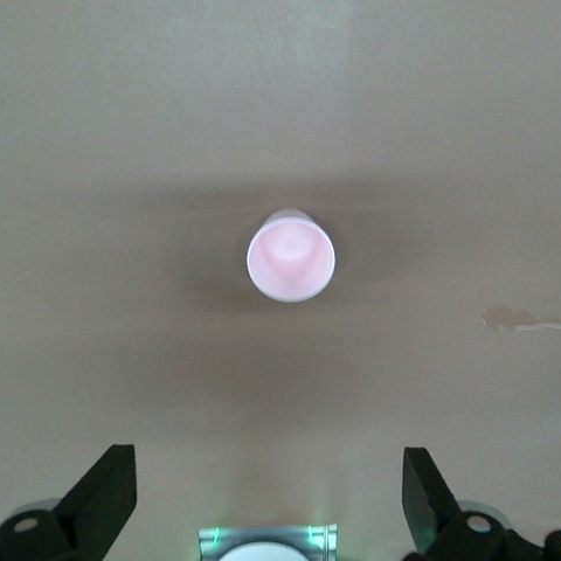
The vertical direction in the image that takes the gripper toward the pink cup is up.
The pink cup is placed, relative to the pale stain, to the left in this shot.
